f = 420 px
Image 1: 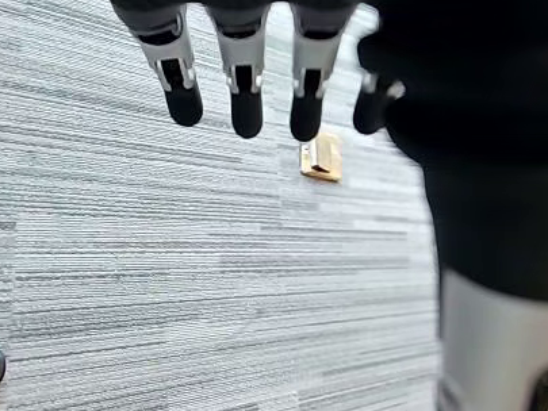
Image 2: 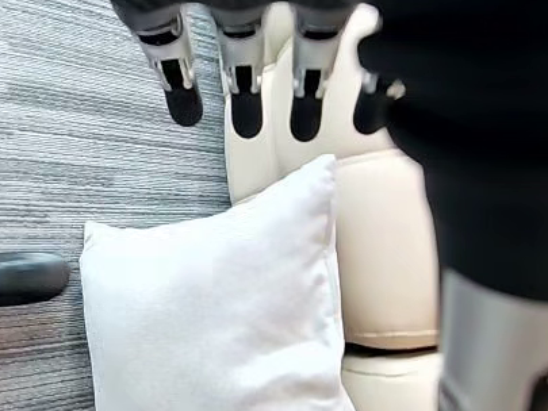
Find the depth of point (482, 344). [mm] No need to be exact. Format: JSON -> {"result_mm": 63}
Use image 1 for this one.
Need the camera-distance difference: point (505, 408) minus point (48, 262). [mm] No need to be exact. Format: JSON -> {"result_mm": -530}
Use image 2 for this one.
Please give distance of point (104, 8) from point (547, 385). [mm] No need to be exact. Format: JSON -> {"result_mm": 786}
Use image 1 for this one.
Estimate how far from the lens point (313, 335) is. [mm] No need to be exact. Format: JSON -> {"result_mm": 800}
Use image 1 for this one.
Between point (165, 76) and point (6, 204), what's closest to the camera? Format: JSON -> {"result": "point (165, 76)"}
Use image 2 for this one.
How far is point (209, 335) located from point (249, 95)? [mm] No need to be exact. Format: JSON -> {"result_mm": 307}
